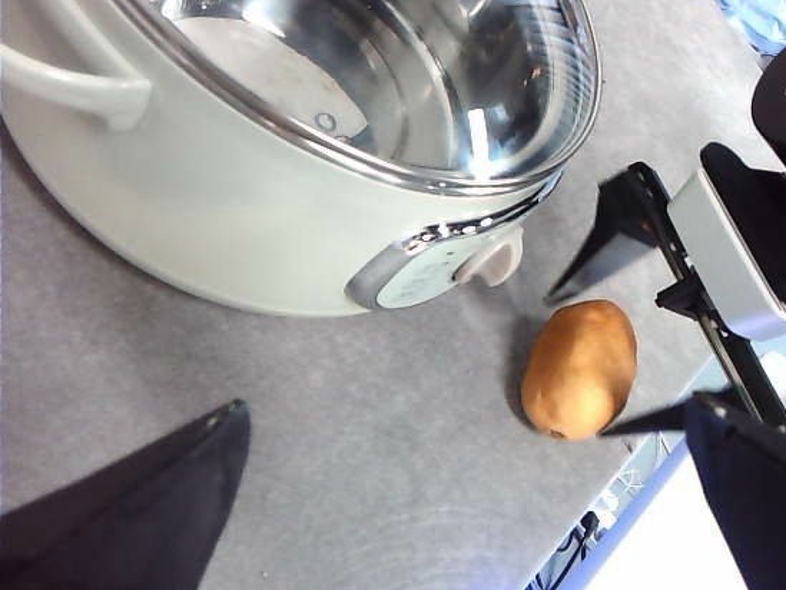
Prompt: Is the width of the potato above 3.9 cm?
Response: Yes

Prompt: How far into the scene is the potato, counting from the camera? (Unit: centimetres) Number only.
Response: 36.6

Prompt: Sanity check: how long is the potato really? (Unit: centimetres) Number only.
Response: 8.5

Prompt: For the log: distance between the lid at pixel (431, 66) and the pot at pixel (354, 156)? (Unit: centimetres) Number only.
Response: 19.5

